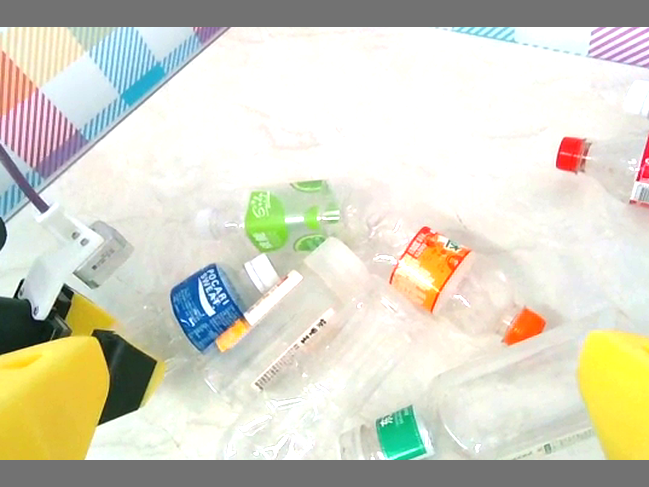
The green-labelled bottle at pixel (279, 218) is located 0.338 metres from the end effector's fingertips.
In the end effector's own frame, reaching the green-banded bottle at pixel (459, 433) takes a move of 0.087 metres to the right, 0.235 metres down and 0.152 metres forward.
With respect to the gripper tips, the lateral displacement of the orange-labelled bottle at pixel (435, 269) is 0.076 metres to the right.
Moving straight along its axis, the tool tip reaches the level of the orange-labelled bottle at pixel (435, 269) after 0.227 metres.
